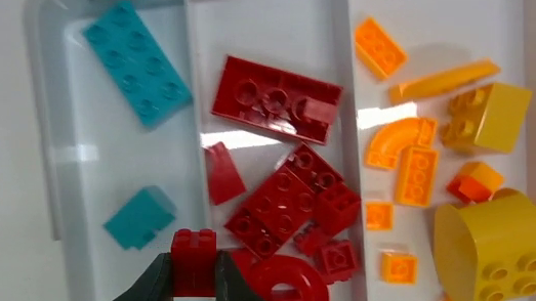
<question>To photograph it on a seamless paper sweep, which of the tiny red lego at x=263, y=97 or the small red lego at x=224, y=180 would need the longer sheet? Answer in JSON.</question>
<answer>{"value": "the tiny red lego"}</answer>
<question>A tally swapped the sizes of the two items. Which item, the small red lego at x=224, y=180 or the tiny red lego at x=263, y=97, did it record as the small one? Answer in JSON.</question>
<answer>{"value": "the tiny red lego"}</answer>
